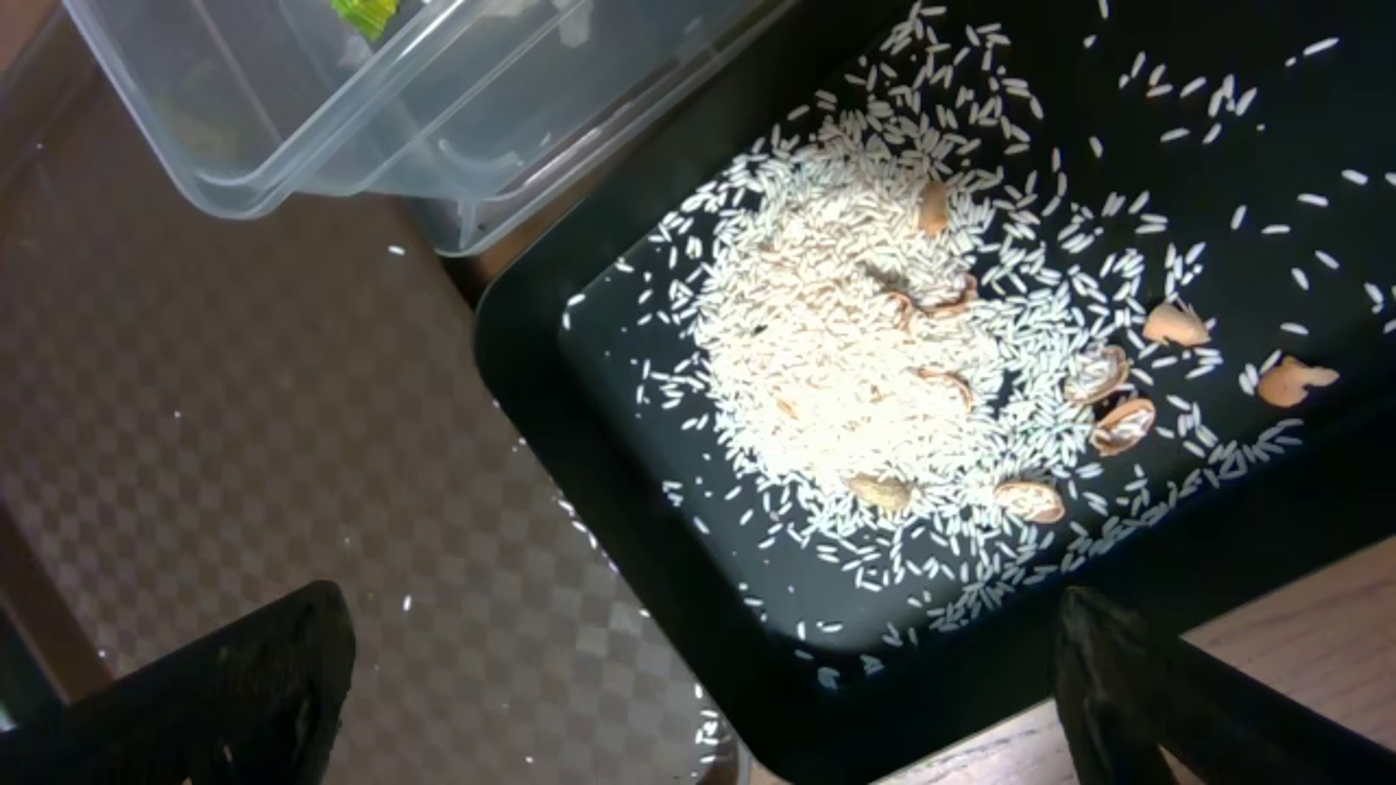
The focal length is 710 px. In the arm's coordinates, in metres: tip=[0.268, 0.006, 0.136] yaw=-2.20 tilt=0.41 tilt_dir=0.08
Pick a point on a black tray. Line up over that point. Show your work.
Black tray: pixel (1257, 533)
Going straight down, the gripper lands at: (812, 444)
Offset right in the picture ≈ 0.120 m
Offset up in the picture ≈ -0.013 m
Picture right, in the arm's axes = (cos(yaw), sin(yaw)) = (cos(-2.20), sin(-2.20)) = (-0.589, -0.808)
Picture up, in the arm's axes = (-sin(yaw), cos(yaw)) = (0.808, -0.589)
Move = offset right × picture right + offset up × picture up = 0.120 × (-0.589, -0.808) + (-0.013) × (0.808, -0.589) = (-0.081, -0.089) m
New position = tip + move = (0.268, 0.006) + (-0.081, -0.089) = (0.187, -0.083) m
Length of the move = √((-0.081)² + (-0.089)²) = 0.120 m
Lined up before moving (within 0.02 m)? 0.120 ≥ 0.02, so no
